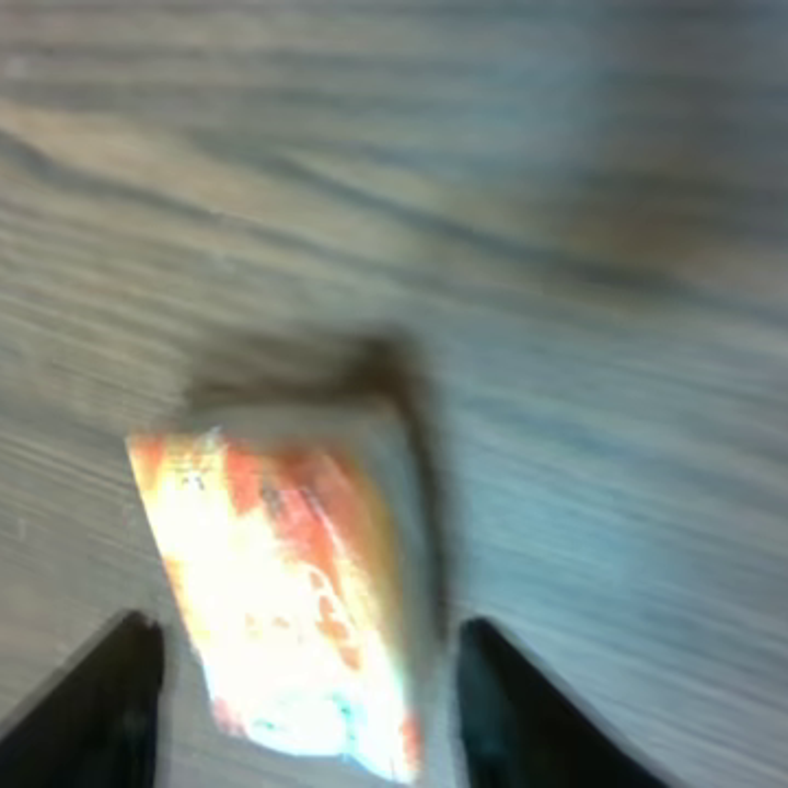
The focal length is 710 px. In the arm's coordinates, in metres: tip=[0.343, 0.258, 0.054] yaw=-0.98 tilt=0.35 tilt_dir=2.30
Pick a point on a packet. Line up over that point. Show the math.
Packet: pixel (292, 578)
Going straight down, the gripper lands at: (409, 471)
Error right in the picture ≈ -0.016 m
Error up in the picture ≈ -0.015 m
Picture right, in the arm's axes = (cos(yaw), sin(yaw)) = (cos(-0.98), sin(-0.98)) = (0.557, -0.830)
Picture up, in the arm's axes = (-sin(yaw), cos(yaw)) = (0.830, 0.557)
Move = error right × picture right + error up × picture up = -0.016 × (0.557, -0.830) + (-0.015) × (0.830, 0.557) = (-0.021, 0.005) m
Goal = tip + move = (0.343, 0.258) + (-0.021, 0.005) = (0.322, 0.263) m
Distance to move = √((-0.021)² + 0.005²) = 0.022 m
Lined up already (within 0.02 m)? 0.022 ≥ 0.02, so no
